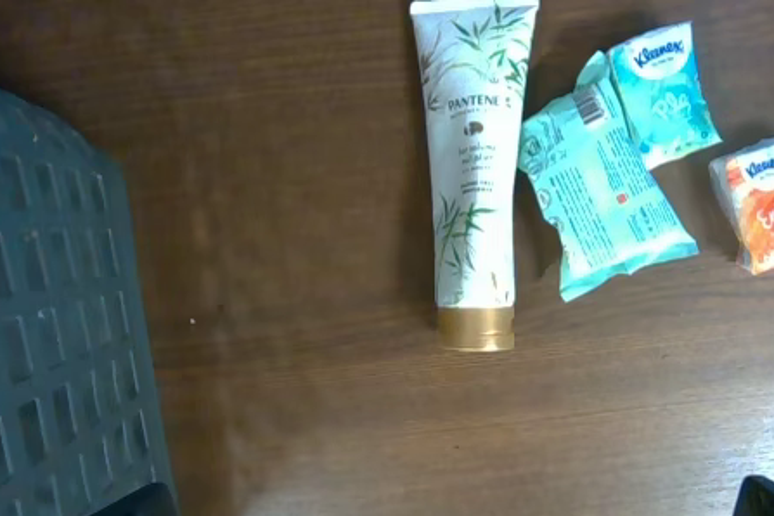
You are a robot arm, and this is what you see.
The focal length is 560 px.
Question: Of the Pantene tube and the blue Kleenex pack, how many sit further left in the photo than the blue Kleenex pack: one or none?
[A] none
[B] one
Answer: B

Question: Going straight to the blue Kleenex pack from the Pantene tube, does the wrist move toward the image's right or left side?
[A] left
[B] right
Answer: B

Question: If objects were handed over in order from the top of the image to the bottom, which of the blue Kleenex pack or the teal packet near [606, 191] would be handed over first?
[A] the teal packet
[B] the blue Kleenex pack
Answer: B

